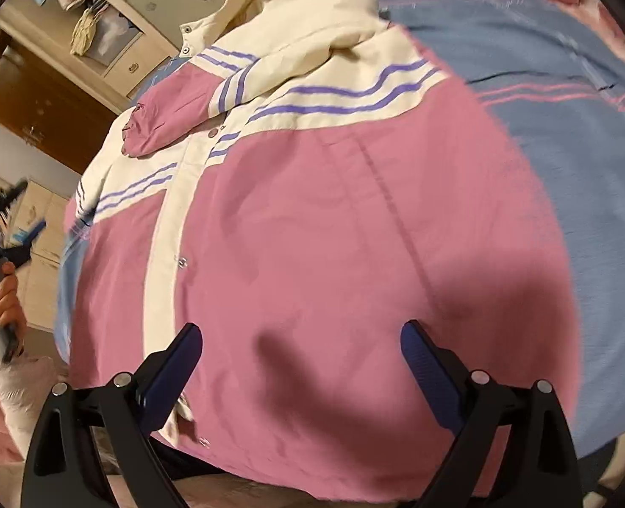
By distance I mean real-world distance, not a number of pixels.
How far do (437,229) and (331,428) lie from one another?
129 mm

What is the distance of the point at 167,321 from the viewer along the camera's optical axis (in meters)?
0.20

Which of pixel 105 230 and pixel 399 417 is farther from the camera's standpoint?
pixel 105 230

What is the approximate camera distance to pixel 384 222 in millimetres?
151

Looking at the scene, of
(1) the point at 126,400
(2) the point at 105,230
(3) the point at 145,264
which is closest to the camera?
(1) the point at 126,400

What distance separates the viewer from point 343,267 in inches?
6.13

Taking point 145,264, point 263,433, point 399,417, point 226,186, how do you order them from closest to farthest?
point 399,417, point 263,433, point 226,186, point 145,264

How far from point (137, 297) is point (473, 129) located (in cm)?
33.5

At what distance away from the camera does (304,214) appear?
175 mm

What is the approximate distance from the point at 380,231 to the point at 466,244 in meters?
0.05

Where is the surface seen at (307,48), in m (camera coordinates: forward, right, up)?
(0.186, -0.002, 0.188)

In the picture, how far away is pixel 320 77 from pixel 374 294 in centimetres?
17.9

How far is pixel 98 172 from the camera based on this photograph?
1.323 ft

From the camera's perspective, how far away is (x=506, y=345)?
101mm

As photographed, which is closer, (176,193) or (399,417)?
(399,417)

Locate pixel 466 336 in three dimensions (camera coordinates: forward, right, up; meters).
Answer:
(0.113, 0.079, -0.042)

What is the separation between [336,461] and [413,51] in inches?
12.55

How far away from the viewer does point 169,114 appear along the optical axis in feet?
0.89

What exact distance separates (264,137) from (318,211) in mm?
73

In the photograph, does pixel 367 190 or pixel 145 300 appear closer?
pixel 367 190

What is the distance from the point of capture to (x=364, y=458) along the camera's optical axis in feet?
0.37

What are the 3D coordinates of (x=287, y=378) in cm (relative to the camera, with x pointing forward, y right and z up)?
(14.6, -1.4, -7.5)

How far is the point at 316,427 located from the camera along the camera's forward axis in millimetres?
129
